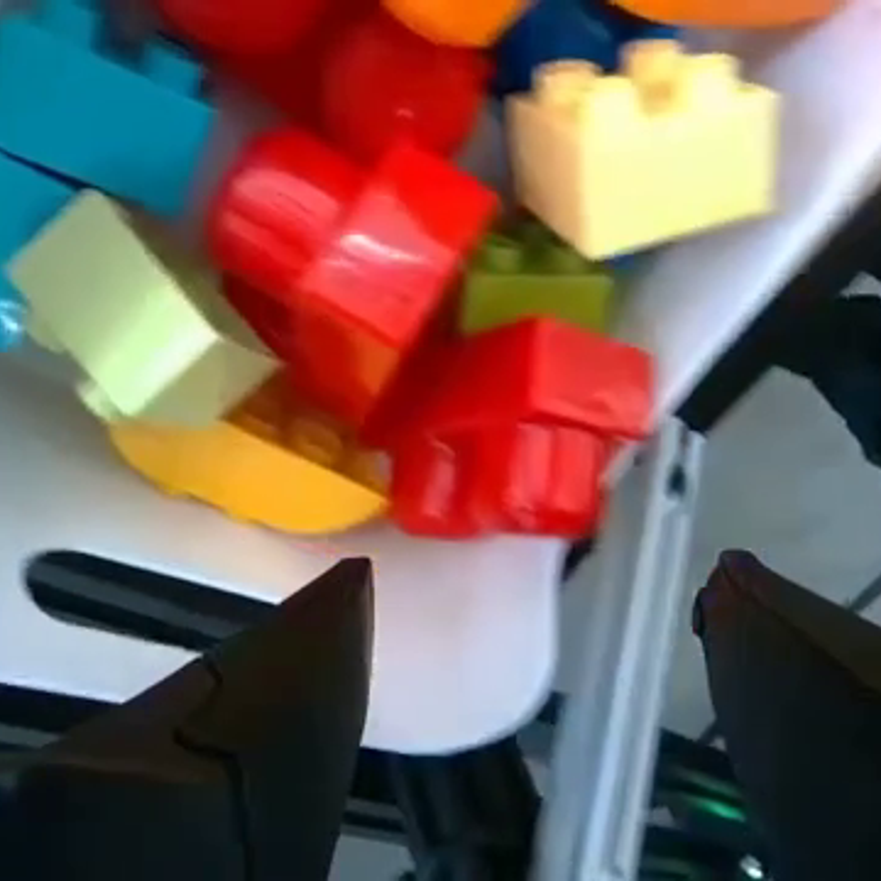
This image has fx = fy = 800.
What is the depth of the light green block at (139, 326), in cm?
12.1
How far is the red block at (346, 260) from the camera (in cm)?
12.3
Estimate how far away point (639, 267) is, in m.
0.174
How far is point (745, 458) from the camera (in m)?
1.476
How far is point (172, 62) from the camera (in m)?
0.120
